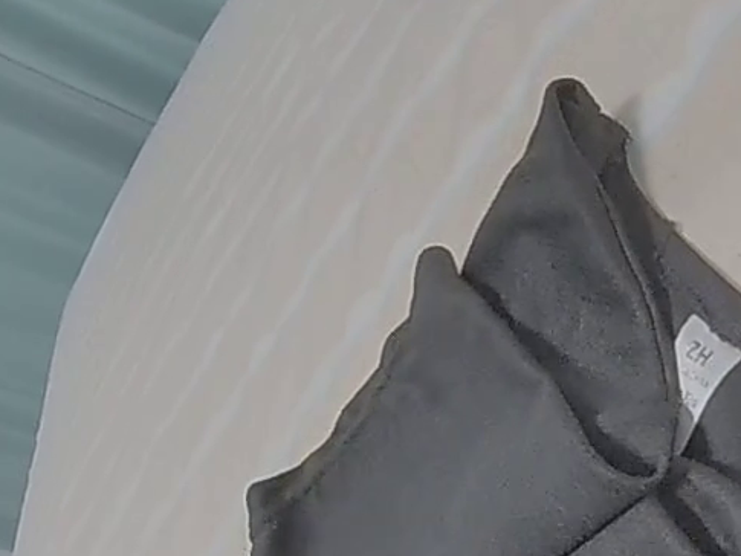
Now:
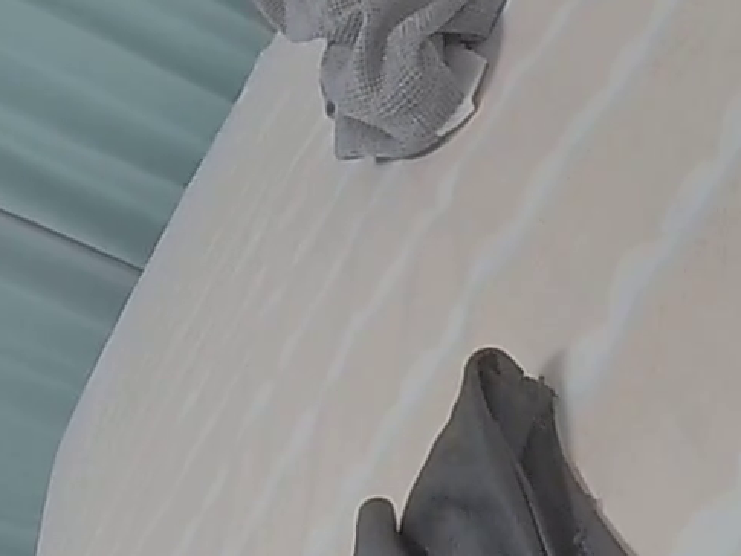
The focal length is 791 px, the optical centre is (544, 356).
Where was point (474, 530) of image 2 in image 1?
[548, 251]
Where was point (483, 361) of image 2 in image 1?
[562, 89]
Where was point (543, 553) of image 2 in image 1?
[625, 261]
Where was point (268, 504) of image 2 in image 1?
[306, 296]
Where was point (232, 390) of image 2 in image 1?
[265, 203]
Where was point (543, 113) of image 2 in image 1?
out of view
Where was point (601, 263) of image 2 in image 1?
[677, 16]
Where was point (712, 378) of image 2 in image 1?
out of view
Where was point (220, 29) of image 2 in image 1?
out of view
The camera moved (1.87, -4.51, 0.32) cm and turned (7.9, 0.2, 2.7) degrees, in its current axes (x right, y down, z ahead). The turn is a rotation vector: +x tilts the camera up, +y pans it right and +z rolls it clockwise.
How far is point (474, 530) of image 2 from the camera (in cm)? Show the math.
Match in image 1: (548, 251)
Lens distortion: small
Without the rotation = (548, 251) rotated by (-7.9, -0.2, -2.7) degrees = (543, 361)
Disparity in y = 361 - 530 = -169 px
Pixels from centre = 361 - 356 = 5 px
Depth = (focal length · move down - pixels from centre · move ahead) / disparity = (791 · (-4.51) - 5 · 0.32) / (-169) = (-3567.41 - 1.6) / (-169) = -3569.01 / (-169) = 21.1 cm
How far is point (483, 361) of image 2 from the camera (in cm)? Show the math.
Match in image 1: (562, 89)
Lens distortion: small
Without the rotation = (562, 89) rotated by (-7.9, -0.2, -2.7) degrees = (549, 205)
Disparity in y = 205 - 361 = -156 px
Pixels from centre = 205 - 356 = -151 px
Depth = (focal length · move down - pixels from centre · move ahead) / disparity = (791 · (-4.51) - (-151) · 0.32) / (-156) = (-3567.41 - (-48.32)) / (-156) = -3519.09 / (-156) = 22.6 cm
